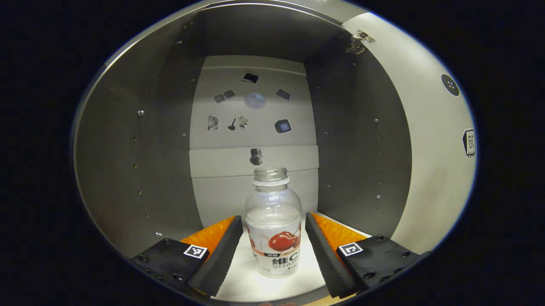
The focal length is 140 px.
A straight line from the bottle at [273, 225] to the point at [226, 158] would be 231 mm long.
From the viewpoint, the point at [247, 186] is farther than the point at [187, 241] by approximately 247 mm.
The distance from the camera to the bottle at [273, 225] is 121 mm.
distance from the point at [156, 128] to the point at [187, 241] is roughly 180 mm
